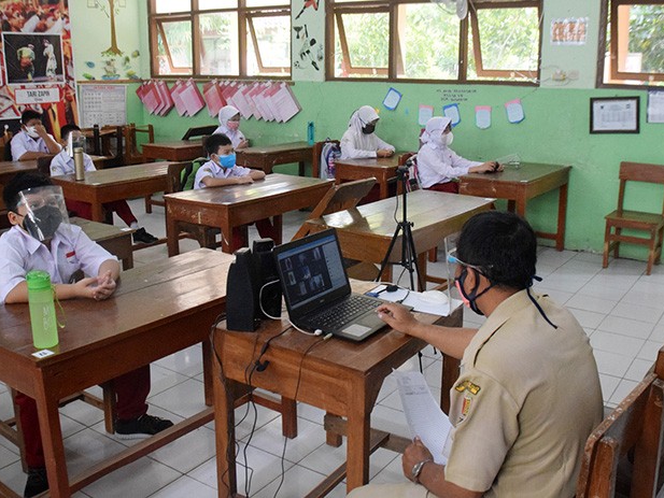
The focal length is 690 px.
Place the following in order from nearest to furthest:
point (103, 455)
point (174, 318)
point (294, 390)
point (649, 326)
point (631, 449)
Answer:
point (631, 449) < point (294, 390) < point (174, 318) < point (103, 455) < point (649, 326)

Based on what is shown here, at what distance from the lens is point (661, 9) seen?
16.6 ft

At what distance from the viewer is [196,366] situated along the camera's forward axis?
11.6 ft

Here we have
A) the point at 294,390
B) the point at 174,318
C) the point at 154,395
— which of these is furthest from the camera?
the point at 154,395

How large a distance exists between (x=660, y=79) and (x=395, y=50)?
2338 mm

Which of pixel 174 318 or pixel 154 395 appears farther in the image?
pixel 154 395

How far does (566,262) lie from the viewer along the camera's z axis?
5363mm

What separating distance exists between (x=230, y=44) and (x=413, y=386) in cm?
657

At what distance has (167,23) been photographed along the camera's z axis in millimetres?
8171

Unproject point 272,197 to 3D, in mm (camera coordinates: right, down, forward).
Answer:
(-384, -336, 4508)

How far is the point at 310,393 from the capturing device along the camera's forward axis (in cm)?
183

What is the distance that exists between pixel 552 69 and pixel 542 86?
6.0 inches

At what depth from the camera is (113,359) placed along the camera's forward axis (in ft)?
6.78

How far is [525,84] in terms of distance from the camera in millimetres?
5672

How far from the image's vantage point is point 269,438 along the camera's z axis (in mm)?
2805

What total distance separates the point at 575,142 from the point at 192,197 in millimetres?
3135

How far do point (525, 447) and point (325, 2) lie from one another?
19.8 feet

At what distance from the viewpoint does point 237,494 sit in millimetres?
2258

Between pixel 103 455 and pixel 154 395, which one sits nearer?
pixel 103 455

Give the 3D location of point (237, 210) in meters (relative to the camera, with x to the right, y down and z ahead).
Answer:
(-0.58, -0.24, 4.22)

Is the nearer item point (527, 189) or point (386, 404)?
point (386, 404)

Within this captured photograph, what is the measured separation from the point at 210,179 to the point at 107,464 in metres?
2.68

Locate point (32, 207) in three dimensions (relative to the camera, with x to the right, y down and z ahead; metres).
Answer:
(-1.05, -0.15, 2.46)
